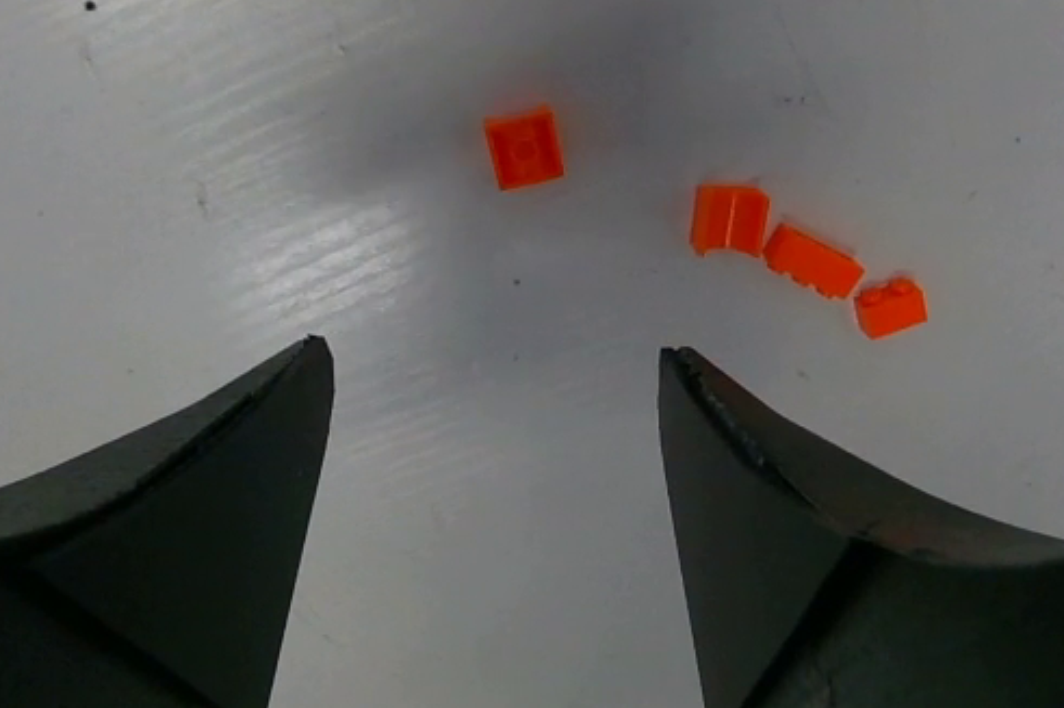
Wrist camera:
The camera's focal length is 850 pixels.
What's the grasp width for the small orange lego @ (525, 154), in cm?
1.6 centimeters.
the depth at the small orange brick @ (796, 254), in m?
0.216 meters.
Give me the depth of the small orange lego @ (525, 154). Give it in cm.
19.9 centimeters.
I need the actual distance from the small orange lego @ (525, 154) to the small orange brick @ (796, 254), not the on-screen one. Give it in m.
0.075 meters.
